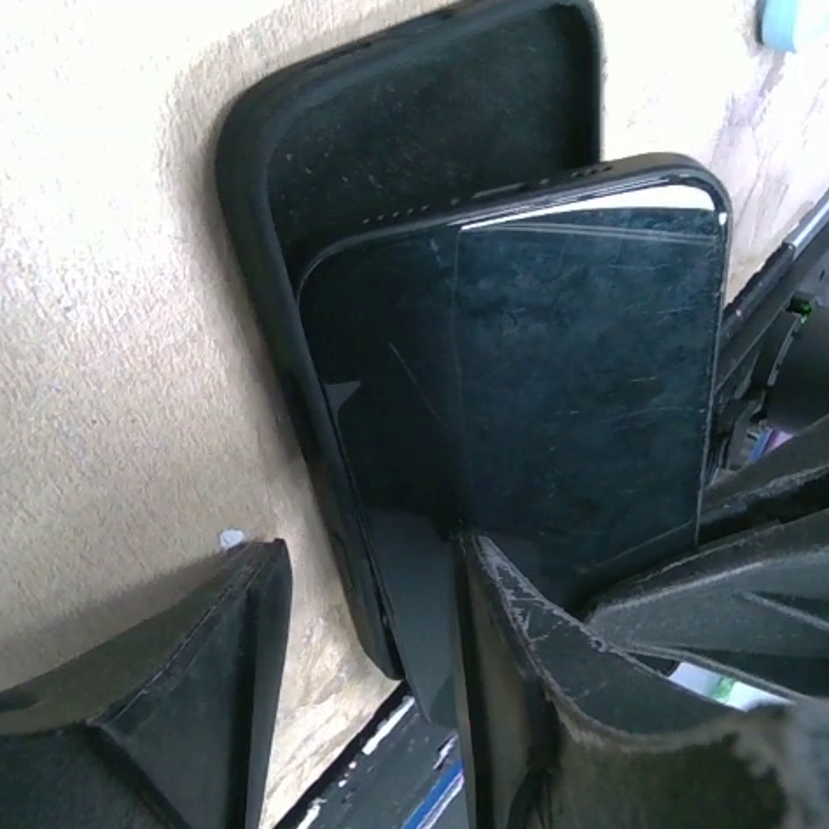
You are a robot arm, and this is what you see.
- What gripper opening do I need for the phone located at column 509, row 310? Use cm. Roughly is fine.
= 7
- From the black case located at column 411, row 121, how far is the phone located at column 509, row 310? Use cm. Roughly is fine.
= 4
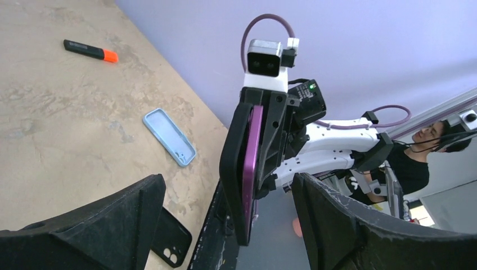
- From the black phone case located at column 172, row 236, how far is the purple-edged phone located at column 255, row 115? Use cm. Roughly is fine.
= 37
